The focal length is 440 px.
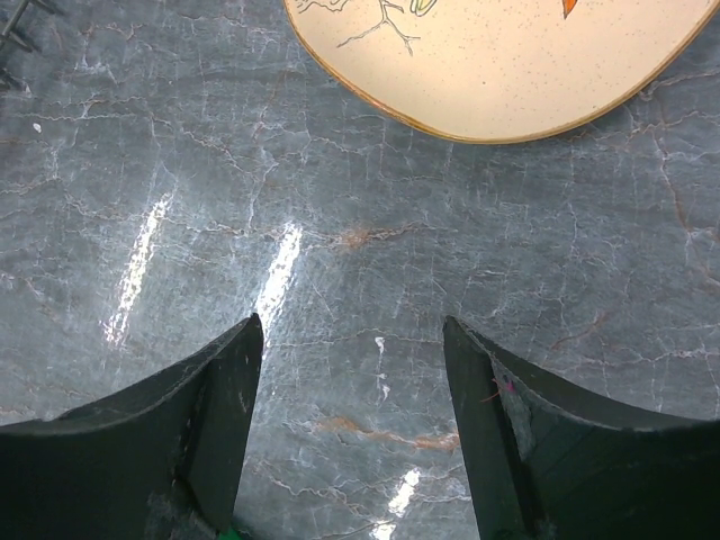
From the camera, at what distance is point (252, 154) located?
0.25m

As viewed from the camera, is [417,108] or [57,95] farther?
[57,95]

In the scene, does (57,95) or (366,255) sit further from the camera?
(57,95)

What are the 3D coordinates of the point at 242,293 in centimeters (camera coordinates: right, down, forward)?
(-6.5, 1.2, 24.9)

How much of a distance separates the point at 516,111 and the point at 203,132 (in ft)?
0.57

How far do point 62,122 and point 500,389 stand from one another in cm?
31.7

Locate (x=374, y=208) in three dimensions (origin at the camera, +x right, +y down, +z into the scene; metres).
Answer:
(0.008, -0.033, 0.230)

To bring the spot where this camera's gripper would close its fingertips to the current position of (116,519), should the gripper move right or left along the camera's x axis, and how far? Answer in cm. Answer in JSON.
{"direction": "left", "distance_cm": 3.3}

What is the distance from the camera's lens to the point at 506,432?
3.54 inches

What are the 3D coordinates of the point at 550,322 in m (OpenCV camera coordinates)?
(0.092, 0.024, 0.208)

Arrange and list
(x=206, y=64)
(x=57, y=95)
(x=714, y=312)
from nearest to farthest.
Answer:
1. (x=714, y=312)
2. (x=206, y=64)
3. (x=57, y=95)

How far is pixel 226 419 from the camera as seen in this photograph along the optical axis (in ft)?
0.36

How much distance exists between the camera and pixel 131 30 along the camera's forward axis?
0.27m

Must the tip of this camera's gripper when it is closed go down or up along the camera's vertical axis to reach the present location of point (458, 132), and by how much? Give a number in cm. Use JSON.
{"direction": "up", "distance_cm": 8.2}

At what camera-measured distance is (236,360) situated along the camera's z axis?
0.12 m

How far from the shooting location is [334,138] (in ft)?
0.77

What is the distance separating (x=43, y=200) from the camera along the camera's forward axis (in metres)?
0.29

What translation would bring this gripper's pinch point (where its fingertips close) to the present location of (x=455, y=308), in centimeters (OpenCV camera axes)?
(5.0, -0.2, 7.1)

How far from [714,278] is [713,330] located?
2.3 centimetres

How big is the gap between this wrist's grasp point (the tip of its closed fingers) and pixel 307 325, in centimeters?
9.4

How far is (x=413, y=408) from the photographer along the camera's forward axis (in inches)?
8.84

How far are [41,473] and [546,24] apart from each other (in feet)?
0.77

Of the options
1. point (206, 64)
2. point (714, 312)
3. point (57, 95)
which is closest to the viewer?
point (714, 312)

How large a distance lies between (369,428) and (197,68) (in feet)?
0.75

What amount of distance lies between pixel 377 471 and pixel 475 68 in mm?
207

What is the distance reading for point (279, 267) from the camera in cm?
24.4

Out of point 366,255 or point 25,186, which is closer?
point 366,255
